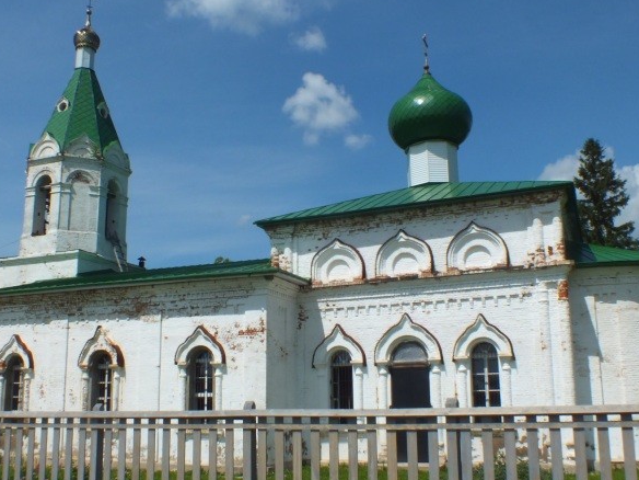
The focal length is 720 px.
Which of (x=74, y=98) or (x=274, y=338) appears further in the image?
(x=74, y=98)

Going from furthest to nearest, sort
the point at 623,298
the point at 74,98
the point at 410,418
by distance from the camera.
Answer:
the point at 74,98 > the point at 623,298 > the point at 410,418

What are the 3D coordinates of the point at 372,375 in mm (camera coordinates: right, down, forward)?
(1124, 2873, 15338)

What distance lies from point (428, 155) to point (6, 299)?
37.2 ft

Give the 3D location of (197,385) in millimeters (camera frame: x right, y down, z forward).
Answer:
(-2728, 3245, 16092)

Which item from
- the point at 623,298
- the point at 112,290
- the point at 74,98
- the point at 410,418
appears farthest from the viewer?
the point at 74,98

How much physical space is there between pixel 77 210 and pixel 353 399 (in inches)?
401

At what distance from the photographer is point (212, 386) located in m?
15.9

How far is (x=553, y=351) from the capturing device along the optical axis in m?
14.0

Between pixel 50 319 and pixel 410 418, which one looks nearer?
pixel 410 418

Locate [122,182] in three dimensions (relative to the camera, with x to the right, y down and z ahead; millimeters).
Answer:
(-5967, -1727, 21806)

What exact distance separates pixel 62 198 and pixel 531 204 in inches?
509

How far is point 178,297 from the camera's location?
16301 millimetres

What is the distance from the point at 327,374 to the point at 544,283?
495cm

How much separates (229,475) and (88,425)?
1964mm

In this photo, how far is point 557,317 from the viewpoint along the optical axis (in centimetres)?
1404

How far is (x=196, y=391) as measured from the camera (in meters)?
16.0

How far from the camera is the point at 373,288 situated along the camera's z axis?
15.7 m

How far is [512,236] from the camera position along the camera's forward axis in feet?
48.8

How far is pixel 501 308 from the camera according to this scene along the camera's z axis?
14589mm

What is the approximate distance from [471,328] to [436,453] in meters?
7.72

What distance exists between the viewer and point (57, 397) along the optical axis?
17208 mm

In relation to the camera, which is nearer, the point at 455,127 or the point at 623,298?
the point at 623,298
